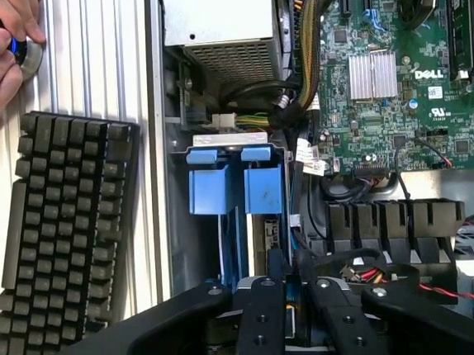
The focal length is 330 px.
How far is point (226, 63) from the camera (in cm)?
22.3
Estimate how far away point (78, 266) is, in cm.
33.8
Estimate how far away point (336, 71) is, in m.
0.321
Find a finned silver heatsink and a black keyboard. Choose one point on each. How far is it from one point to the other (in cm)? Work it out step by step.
Finned silver heatsink: at (373, 69), depth ≈ 31.0 cm
Black keyboard: at (72, 197), depth ≈ 33.6 cm
Difference in the image plane ≈ 33.0 cm
Depth difference = 33.6 − 31.0 = 2.6 cm
Total distance = √(difference in the image plane² + depth difference²) = √(33.0² + 2.6²) = 33.1 cm
